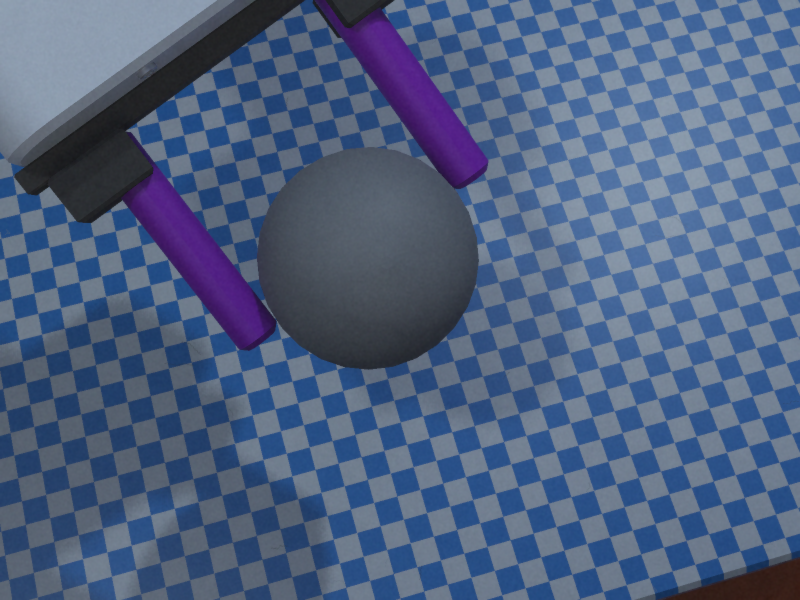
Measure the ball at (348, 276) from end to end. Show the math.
Actual size ≈ 5.4 cm
Edge pixels: (290, 335), (445, 180)
Size in the image = √((445 − 290)² + (335 − 180)²) = 219 px
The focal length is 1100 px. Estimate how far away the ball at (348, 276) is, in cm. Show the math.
Depth = focal length × actual size / size in the image = 1100 × 5.4 / 219 = 27.1 cm
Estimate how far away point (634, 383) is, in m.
0.40
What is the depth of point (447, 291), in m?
0.27
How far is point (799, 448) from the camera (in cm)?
38.8
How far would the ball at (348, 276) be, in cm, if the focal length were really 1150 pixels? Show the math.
Depth = focal length × actual size / size in the image = 1150 × 5.4 / 219 = 28.4 cm
